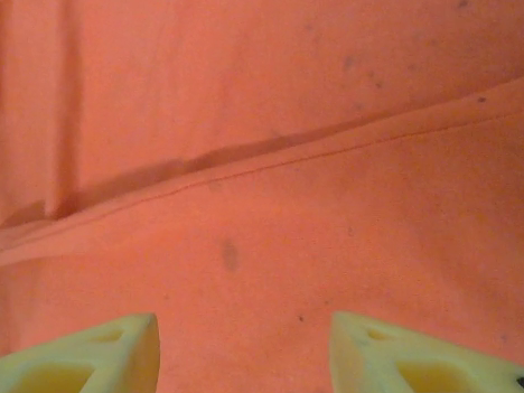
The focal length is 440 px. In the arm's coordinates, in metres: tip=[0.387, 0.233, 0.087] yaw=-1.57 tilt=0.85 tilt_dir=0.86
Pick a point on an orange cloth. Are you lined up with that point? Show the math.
Orange cloth: at (241, 122)
Spot straight below the gripper: (375, 283)
Error right in the picture ≈ -0.055 m
Error up in the picture ≈ 0.059 m
Picture right, in the arm's axes = (cos(yaw), sin(yaw)) = (cos(-1.57), sin(-1.57)) = (0.001, -1.000)
Picture up, in the arm's axes = (-sin(yaw), cos(yaw)) = (1.000, 0.001)
Move = error right × picture right + error up × picture up = -0.055 × (0.001, -1.000) + 0.059 × (1.000, 0.001) = (0.059, 0.055) m
New position = tip + move = (0.387, 0.233) + (0.059, 0.055) = (0.446, 0.288) m
Length of the move = √(0.059² + 0.055²) = 0.081 m
Lined up (within 0.02 m)? 0.081 ≥ 0.02, so no
